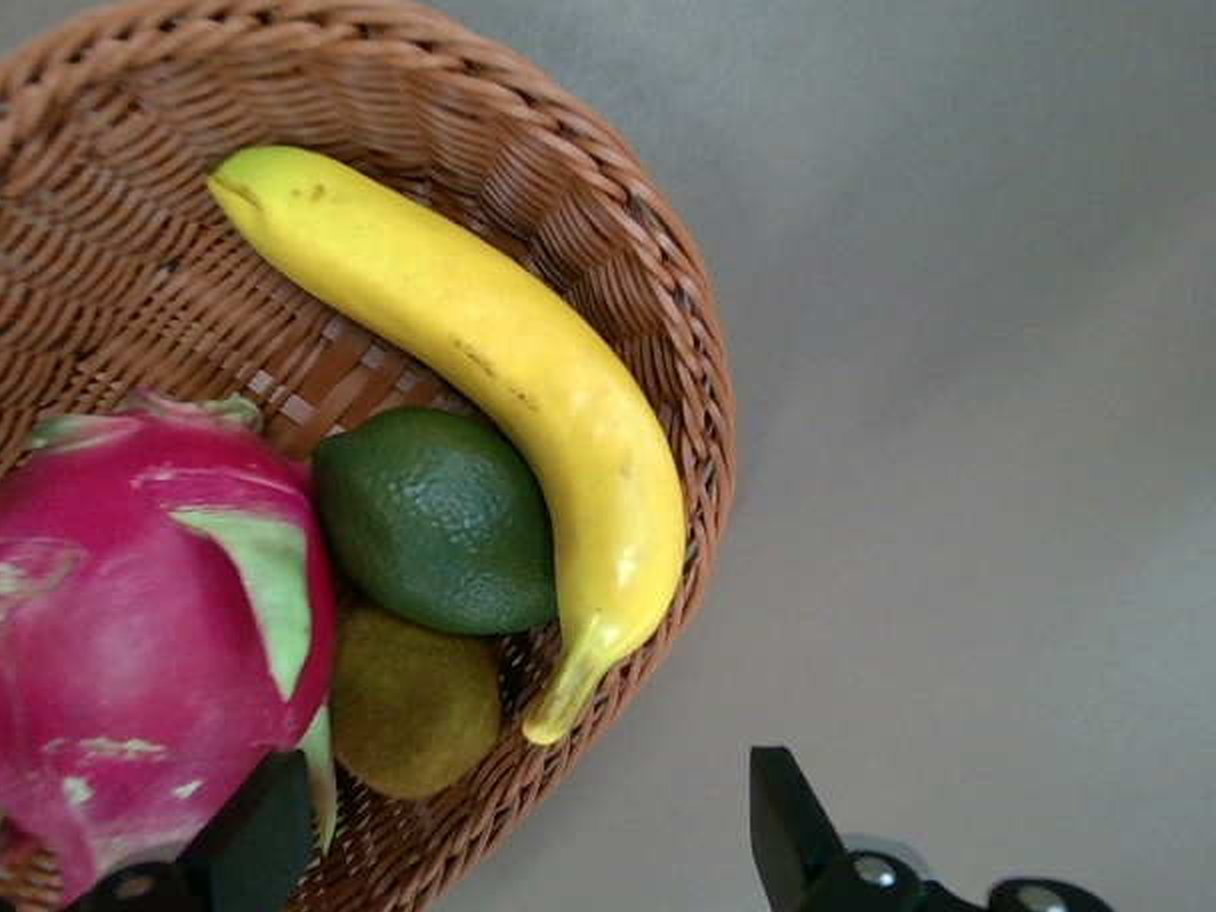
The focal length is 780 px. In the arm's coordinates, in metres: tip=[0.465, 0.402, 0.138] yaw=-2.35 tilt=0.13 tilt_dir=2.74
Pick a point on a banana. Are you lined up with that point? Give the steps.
Banana: at (409, 275)
Where the gripper would land: (530, 623)
Error right in the picture ≈ -0.030 m
Error up in the picture ≈ 0.103 m
Picture right, in the arm's axes = (cos(yaw), sin(yaw)) = (cos(-2.35), sin(-2.35)) = (-0.703, -0.711)
Picture up, in the arm's axes = (-sin(yaw), cos(yaw)) = (0.711, -0.703)
Move = error right × picture right + error up × picture up = -0.030 × (-0.703, -0.711) + 0.103 × (0.711, -0.703) = (0.094, -0.051) m
Target = tip + move = (0.465, 0.402) + (0.094, -0.051) = (0.559, 0.351) m
Length of the move = √(0.094² + (-0.051)²) = 0.107 m
Lined up (within 0.02 m)? 0.107 ≥ 0.02, so no
